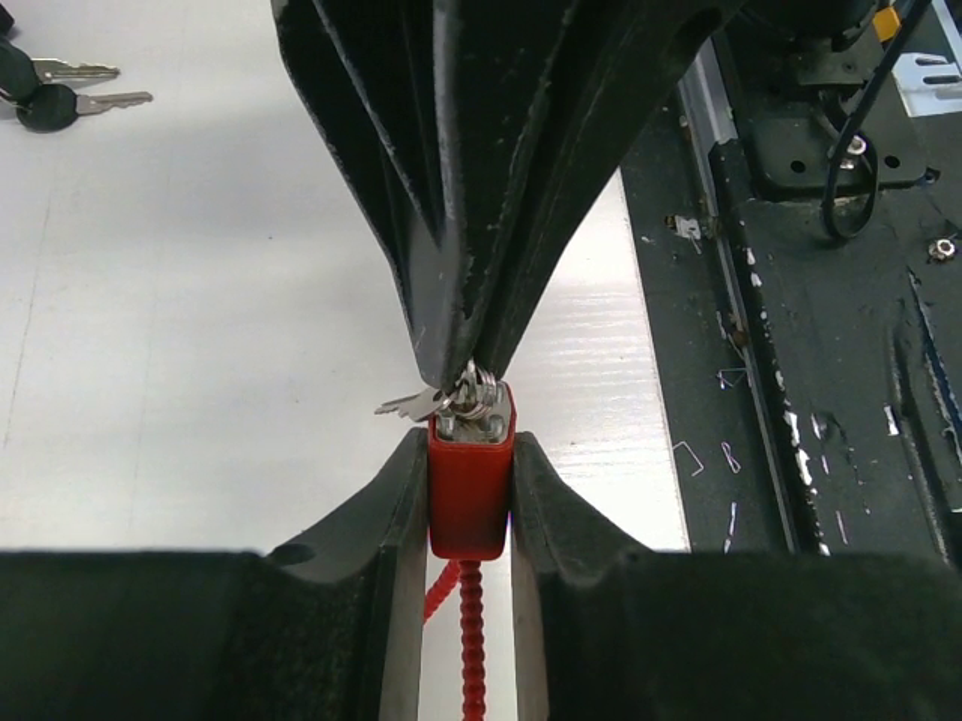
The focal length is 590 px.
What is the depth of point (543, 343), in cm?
22.2
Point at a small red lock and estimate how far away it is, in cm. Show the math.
Position in the image: (469, 472)
Edges: (429, 472), (511, 472)
Apparent span = 511 - 429 = 82 px
Real span ≈ 1.7 cm
Depth = focal length * real span / apparent span = 590 * 1.7 / 82 = 12.2 cm
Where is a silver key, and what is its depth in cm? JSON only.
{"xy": [48, 68], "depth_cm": 25.0}
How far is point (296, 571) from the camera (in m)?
0.07
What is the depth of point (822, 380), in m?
0.22
